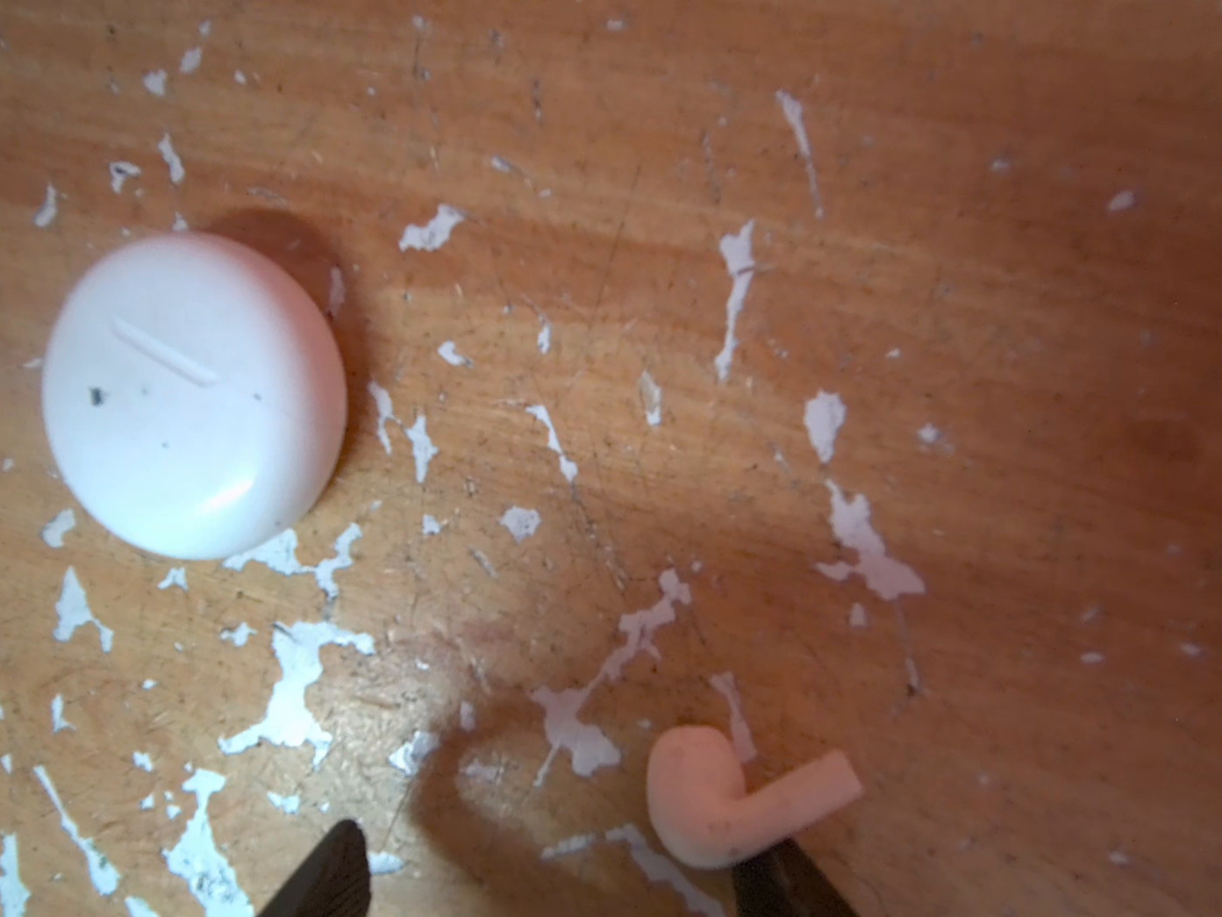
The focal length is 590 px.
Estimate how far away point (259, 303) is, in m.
0.090
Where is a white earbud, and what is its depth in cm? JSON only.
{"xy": [711, 824], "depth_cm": 9.1}
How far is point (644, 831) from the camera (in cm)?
10.1
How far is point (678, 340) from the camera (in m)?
0.097
